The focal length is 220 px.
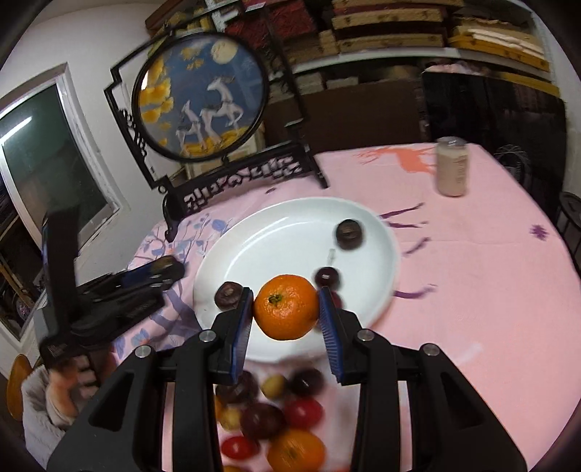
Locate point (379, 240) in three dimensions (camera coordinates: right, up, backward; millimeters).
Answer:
(112, -4, -259)

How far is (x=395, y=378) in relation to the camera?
5.4 centimetres

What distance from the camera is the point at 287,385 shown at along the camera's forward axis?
16.6cm

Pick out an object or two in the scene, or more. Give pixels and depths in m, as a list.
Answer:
- orange mandarin (287,312): 0.110 m

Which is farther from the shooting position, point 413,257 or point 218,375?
point 413,257

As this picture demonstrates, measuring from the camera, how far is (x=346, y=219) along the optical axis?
31.5cm

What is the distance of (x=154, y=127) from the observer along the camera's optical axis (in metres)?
0.386

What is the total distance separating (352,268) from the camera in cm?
25.9

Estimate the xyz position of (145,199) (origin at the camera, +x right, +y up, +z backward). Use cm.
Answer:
(-90.7, 24.3, -120.9)

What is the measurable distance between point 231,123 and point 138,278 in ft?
1.188

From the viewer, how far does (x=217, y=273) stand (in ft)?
1.007

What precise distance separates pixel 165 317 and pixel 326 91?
1.113 metres

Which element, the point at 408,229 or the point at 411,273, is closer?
the point at 411,273

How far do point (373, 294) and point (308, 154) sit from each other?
13.09 inches

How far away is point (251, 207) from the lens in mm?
470

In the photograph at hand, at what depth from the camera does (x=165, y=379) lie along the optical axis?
2.42 inches

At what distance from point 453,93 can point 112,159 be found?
180.6 cm

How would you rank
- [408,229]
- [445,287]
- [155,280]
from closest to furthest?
[155,280] → [445,287] → [408,229]
